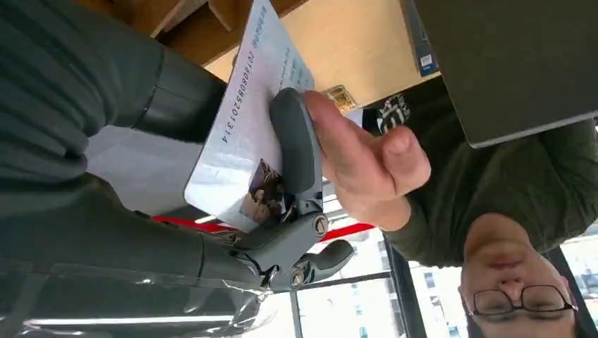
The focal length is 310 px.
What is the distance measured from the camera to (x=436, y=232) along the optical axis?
65.9cm

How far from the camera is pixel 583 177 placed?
557 mm

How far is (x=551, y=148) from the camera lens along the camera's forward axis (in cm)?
59.0

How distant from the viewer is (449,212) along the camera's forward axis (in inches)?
25.75

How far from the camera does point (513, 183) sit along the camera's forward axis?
60.3 centimetres

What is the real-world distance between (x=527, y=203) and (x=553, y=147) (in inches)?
4.79

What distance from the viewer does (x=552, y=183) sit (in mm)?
578

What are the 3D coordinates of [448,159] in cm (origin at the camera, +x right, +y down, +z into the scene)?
(32.4, -2.6, 66.2)

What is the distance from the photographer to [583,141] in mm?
560

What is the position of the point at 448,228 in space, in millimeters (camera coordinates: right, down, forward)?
(320, 124, 653)

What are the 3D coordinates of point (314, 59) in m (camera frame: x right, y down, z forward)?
(0.022, -0.171, 0.465)

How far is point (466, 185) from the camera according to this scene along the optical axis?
2.136 ft

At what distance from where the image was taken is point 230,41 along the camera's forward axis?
9.15 inches

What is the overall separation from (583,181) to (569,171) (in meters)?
0.03
